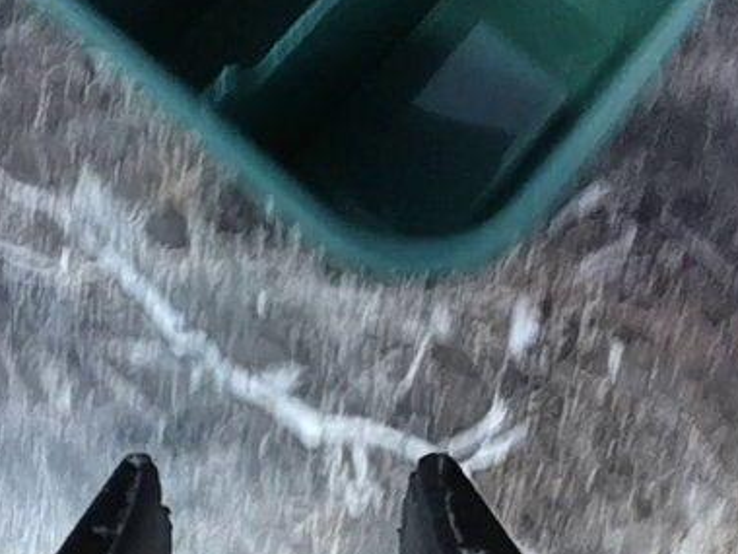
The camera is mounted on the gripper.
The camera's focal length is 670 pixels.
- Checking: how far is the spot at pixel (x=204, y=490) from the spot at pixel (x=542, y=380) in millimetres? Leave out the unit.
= 114
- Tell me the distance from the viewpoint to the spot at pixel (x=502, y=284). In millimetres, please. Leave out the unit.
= 212
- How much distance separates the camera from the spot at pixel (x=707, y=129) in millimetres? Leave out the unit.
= 218
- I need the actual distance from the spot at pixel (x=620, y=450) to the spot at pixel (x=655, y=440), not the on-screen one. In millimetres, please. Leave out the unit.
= 13
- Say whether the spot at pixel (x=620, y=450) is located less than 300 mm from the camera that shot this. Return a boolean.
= true
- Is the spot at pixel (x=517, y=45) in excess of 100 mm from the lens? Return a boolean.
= true
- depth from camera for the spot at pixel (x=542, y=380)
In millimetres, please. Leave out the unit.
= 206
